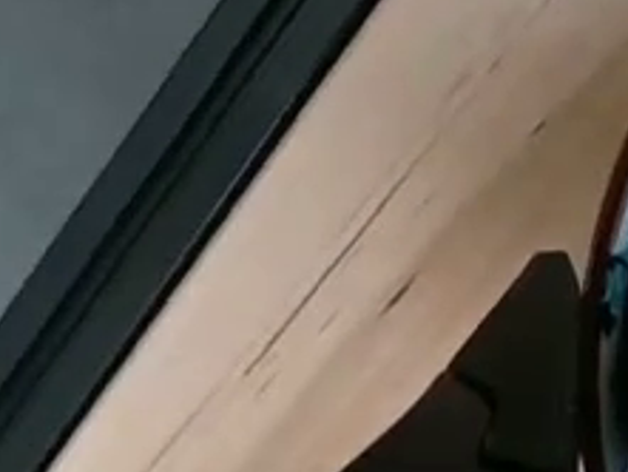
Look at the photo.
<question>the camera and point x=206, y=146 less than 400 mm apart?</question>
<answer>Yes</answer>
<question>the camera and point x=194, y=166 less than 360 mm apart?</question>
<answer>Yes</answer>
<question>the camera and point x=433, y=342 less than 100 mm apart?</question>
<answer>No</answer>
